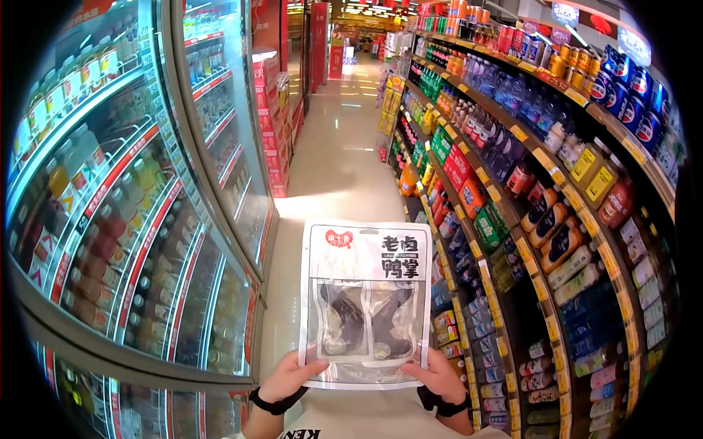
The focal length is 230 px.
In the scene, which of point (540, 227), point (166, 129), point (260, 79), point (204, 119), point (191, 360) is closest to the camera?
point (166, 129)

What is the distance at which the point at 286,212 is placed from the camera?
1.92 metres

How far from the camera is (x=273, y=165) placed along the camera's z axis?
1.77 meters

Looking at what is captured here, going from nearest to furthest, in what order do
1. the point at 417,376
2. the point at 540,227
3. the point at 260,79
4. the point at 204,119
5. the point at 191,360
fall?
the point at 417,376 → the point at 540,227 → the point at 191,360 → the point at 204,119 → the point at 260,79

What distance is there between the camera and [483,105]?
2.611 ft

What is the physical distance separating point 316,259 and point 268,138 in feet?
4.97

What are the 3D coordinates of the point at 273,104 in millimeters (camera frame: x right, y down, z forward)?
(-561, -811, 1429)

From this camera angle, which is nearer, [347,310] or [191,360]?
[347,310]

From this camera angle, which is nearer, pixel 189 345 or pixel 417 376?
pixel 417 376

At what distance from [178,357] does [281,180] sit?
1.67m

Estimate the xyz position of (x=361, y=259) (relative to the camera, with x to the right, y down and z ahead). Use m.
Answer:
(0.016, 0.063, 0.317)

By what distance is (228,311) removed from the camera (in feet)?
3.62

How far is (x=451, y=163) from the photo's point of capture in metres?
1.19

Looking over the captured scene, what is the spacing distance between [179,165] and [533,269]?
1.21 m

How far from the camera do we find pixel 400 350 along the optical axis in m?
0.28

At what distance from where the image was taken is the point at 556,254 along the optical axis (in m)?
0.47

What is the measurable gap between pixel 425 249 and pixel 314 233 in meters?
0.17

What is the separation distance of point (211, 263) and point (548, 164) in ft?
4.87

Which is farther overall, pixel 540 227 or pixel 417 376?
pixel 540 227

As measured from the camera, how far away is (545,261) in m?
0.52

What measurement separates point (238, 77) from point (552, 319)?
1689 mm

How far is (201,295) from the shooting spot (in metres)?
0.83

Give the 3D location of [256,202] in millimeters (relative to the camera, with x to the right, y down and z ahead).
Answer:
(-720, -95, 1617)
